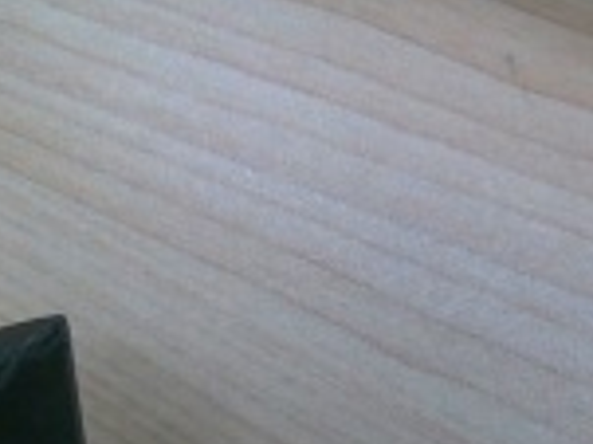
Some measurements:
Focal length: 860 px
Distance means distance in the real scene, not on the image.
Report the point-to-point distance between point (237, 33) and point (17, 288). 4.9 centimetres
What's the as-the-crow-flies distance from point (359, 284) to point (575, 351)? 2.8 centimetres
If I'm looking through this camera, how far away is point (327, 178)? 11.8 centimetres
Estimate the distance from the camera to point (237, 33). 13.3 centimetres
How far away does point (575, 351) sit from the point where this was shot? 10.0 centimetres
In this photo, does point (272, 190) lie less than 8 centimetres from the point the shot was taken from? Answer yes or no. no
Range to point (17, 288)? 11.5 centimetres
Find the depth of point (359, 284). 10.9 centimetres
